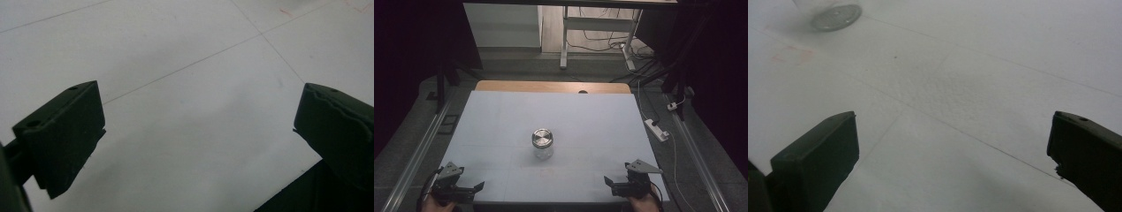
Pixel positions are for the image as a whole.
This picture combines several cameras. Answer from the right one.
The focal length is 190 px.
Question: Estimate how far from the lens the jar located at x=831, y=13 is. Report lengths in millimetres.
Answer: approx. 279 mm

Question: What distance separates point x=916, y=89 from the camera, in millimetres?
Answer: approx. 185 mm

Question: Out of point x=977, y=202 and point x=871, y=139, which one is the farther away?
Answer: point x=871, y=139

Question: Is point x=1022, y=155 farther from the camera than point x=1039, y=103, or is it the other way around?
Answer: point x=1039, y=103

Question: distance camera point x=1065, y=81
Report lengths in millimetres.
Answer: approx. 175 mm

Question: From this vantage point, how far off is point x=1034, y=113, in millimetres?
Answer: approx. 160 mm

